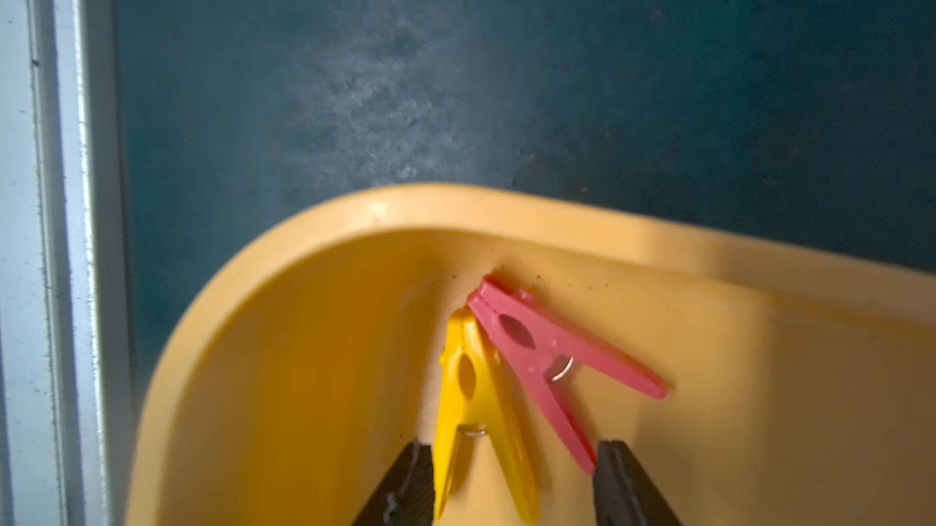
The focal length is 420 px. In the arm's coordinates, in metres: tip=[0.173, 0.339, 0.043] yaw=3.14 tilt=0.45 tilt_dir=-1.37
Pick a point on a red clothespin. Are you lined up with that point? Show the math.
Red clothespin: pixel (548, 361)
Spot straight below the gripper: (520, 415)
Error right in the picture ≈ 0.008 m
Error up in the picture ≈ 0.016 m
Picture right, in the arm's axes = (cos(yaw), sin(yaw)) = (cos(3.14), sin(3.14)) = (-1.000, 0.002)
Picture up, in the arm's axes = (-sin(yaw), cos(yaw)) = (-0.002, -1.000)
Move = error right × picture right + error up × picture up = 0.008 × (-1.000, 0.002) + 0.016 × (-0.002, -1.000) = (-0.008, -0.016) m
New position = tip + move = (0.173, 0.339) + (-0.008, -0.016) = (0.165, 0.323) m
Distance to move = √((-0.008)² + (-0.016)²) = 0.018 m
Lined up (within 0.02 m)? 0.018 < 0.02, so yes
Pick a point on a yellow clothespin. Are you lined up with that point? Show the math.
Yellow clothespin: pixel (478, 412)
Spot straight below the gripper: (520, 415)
Error right in the picture ≈ -0.013 m
Error up in the picture ≈ 0.001 m
Picture right, in the arm's axes = (cos(yaw), sin(yaw)) = (cos(3.14), sin(3.14)) = (-1.000, 0.002)
Picture up, in the arm's axes = (-sin(yaw), cos(yaw)) = (-0.002, -1.000)
Move = error right × picture right + error up × picture up = -0.013 × (-1.000, 0.002) + 0.001 × (-0.002, -1.000) = (0.013, -0.001) m
New position = tip + move = (0.173, 0.339) + (0.013, -0.001) = (0.186, 0.338) m
Distance to move = √(0.013² + (-0.001)²) = 0.013 m
Lined up (within 0.02 m)? 0.013 < 0.02, so yes
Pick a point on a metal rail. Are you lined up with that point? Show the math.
Metal rail: pixel (13, 258)
Spot straight below the gripper: (520, 415)
Error right in the picture ≈ -0.180 m
Error up in the picture ≈ 0.042 m
Picture right, in the arm's axes = (cos(yaw), sin(yaw)) = (cos(3.14), sin(3.14)) = (-1.000, 0.002)
Picture up, in the arm's axes = (-sin(yaw), cos(yaw)) = (-0.002, -1.000)
Move = error right × picture right + error up × picture up = -0.180 × (-1.000, 0.002) + 0.042 × (-0.002, -1.000) = (0.180, -0.042) m
New position = tip + move = (0.173, 0.339) + (0.180, -0.042) = (0.353, 0.297) m
Distance to move = √(0.180² + (-0.042)²) = 0.185 m
Lined up (within 0.02 m)? 0.185 ≥ 0.02, so no
